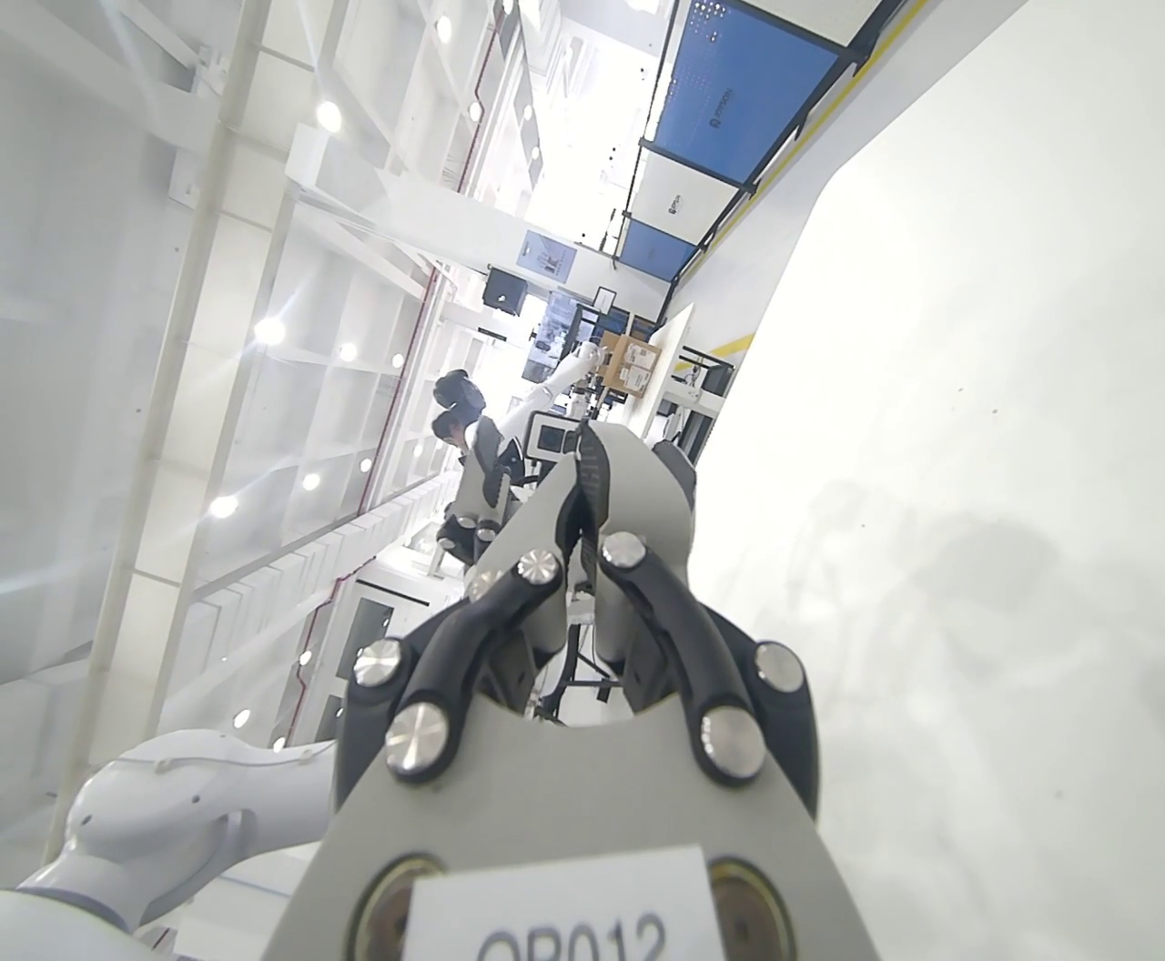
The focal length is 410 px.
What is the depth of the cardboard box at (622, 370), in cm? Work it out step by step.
Physical size ≈ 23.1 cm
Opposite edges: (616, 389), (633, 338)
Size in pixels = √((633 - 616)² + (389 - 338)²) = 54 px
Distance from the camera = focal length × physical size / size in pixels = 410 × 23.1 / 54 = 175.4 cm
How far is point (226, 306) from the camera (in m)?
2.527
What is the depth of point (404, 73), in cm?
369.0
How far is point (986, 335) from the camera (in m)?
0.231
